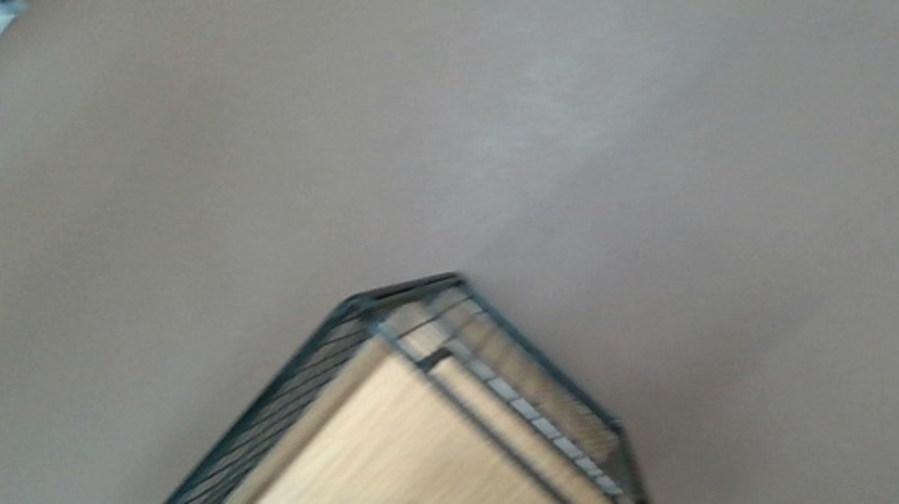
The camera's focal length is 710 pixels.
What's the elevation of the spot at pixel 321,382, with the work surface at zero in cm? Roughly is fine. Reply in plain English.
Measured up from the work surface, the spot at pixel 321,382 is at 15 centimetres.
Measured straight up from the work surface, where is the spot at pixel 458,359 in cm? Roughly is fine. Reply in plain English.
The spot at pixel 458,359 is 17 centimetres above the work surface.
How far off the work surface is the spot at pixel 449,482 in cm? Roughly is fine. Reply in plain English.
Relative to the work surface, the height of the spot at pixel 449,482 is 16 centimetres.
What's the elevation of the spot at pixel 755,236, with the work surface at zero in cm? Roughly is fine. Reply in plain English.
Relative to the work surface, the height of the spot at pixel 755,236 is 0 centimetres.
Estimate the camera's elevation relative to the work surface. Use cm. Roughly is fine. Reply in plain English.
The lens's height over the work surface is 48 centimetres.
